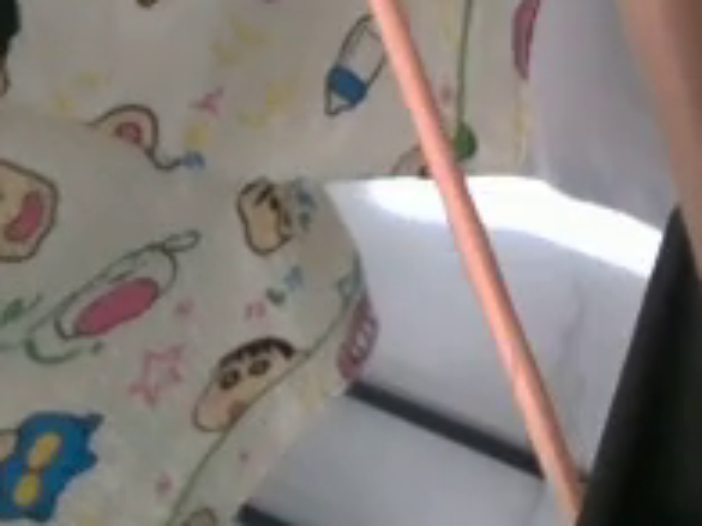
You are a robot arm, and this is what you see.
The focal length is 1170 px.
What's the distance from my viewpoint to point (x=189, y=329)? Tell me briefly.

Its depth is about 45.3 centimeters.

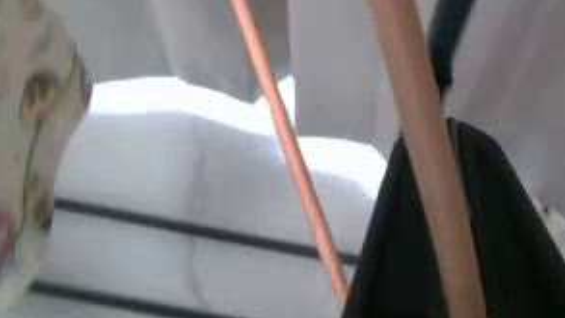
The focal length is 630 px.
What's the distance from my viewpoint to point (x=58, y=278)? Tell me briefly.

Its depth is about 107.5 centimeters.

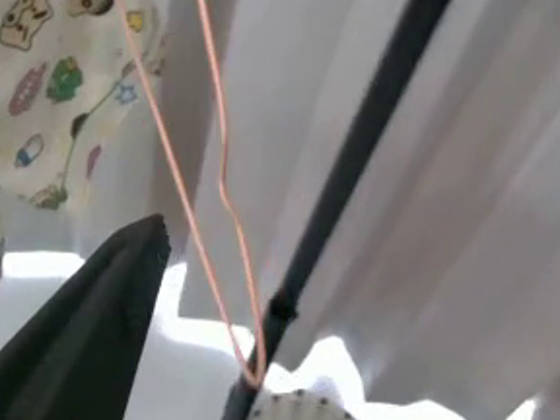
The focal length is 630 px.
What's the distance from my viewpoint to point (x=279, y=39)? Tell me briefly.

Its depth is about 83.8 centimeters.

